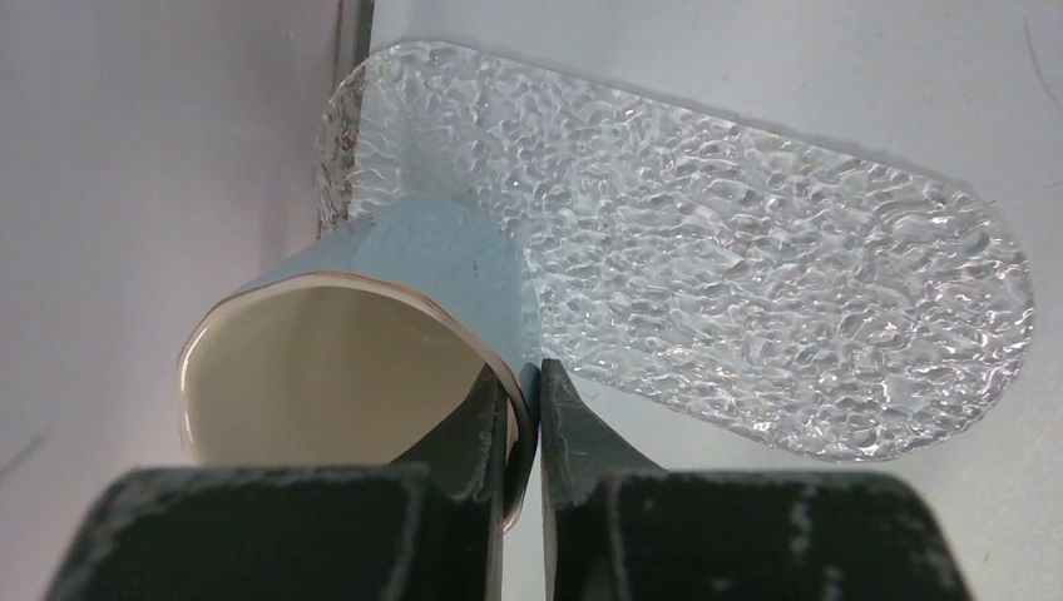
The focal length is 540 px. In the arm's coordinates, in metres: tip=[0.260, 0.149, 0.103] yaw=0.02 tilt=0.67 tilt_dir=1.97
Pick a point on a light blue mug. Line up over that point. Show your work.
Light blue mug: pixel (334, 359)
Spot straight below the gripper: (590, 294)
Gap right in the image: about -0.059 m
Gap up in the image: about -0.001 m
Image right, in the arm's axes = (cos(yaw), sin(yaw)) = (cos(0.02), sin(0.02)) = (1.000, 0.020)
Image up, in the arm's axes = (-sin(yaw), cos(yaw)) = (-0.020, 1.000)
Move = gap right * image right + gap up * image up = -0.059 * (1.000, 0.020) + (-0.001) * (-0.020, 1.000) = (-0.059, -0.002) m
Target = tip + move = (0.260, 0.149) + (-0.059, -0.002) = (0.201, 0.147) m
Distance to move = sqrt((-0.059)^2 + (-0.002)^2) = 0.059 m
Already lined up (within 0.02 m)? 0.059 >= 0.02, so no
